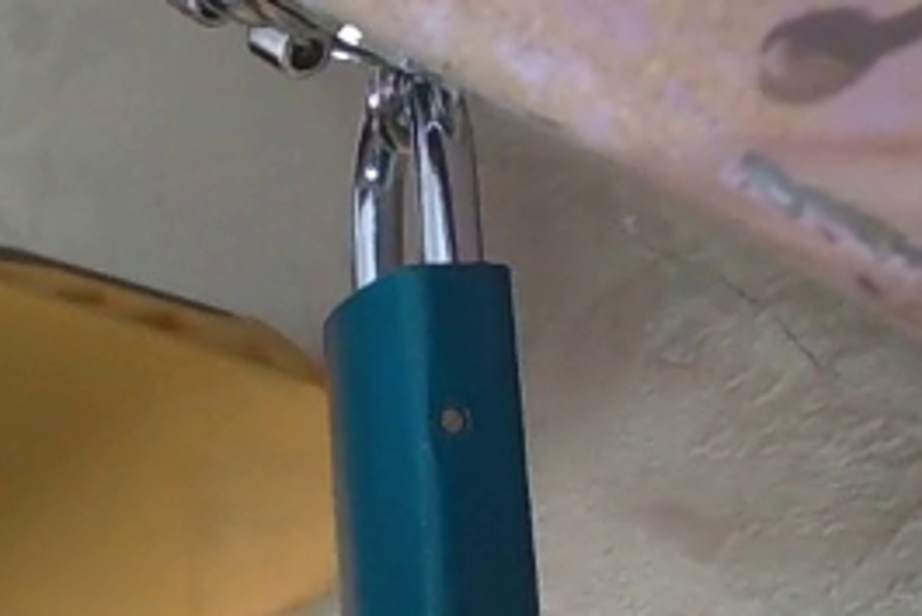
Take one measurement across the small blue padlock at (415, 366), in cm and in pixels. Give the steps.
Real size ≈ 1.2 cm
Edges: (332, 373), (516, 359)
Size in pixels = √((516 - 332)² + (373 - 359)²) = 185 px
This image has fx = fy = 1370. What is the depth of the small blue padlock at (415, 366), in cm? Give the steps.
Distance from the camera = focal length · real size / size in pixels = 1370 · 1.2 / 185 = 8.9 cm
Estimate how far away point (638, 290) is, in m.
0.15
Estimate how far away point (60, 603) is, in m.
0.14
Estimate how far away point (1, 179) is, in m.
0.25
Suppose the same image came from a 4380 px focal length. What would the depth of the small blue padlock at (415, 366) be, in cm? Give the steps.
Distance from the camera = focal length · real size / size in pixels = 4380 · 1.2 / 185 = 28.4 cm
